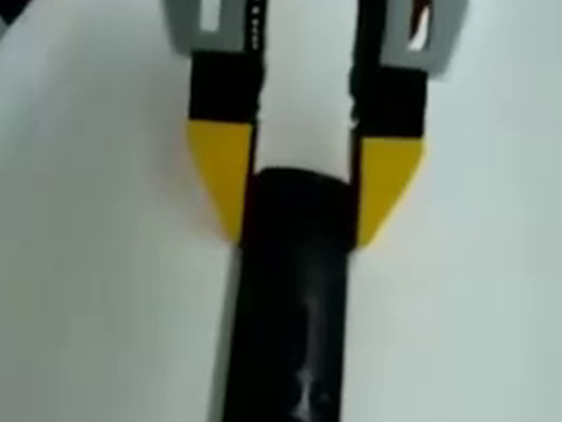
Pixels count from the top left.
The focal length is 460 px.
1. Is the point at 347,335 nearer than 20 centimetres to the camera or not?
Yes
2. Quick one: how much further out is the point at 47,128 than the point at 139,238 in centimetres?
Approximately 2.7 centimetres
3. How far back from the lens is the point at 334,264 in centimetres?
Approximately 16.4 centimetres
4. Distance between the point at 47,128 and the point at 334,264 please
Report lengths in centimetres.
Approximately 15.2 centimetres
